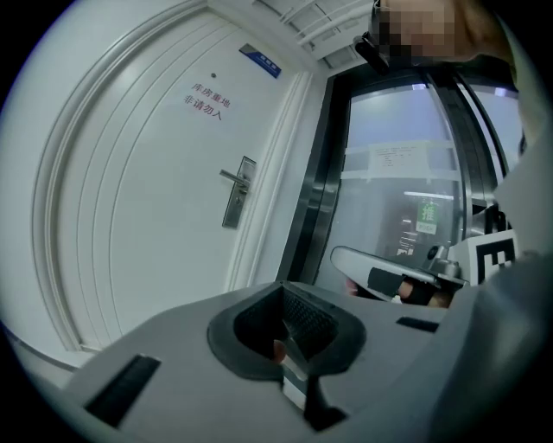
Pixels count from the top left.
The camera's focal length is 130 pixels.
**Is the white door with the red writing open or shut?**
Shut

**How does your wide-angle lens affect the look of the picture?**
The view is strongly curved like a fisheye, with dark corners around the edges.

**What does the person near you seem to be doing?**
Handling gripper devices near doors

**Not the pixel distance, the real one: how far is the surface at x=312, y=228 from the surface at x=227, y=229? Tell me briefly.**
That's roughly 45.8 cm.

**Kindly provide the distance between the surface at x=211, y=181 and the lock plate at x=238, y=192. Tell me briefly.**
Straight line: 12.0 cm.

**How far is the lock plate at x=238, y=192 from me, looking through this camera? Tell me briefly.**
About 54.1 cm.

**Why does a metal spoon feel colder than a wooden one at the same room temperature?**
Metal conducts heat away from your skin faster than wood does.

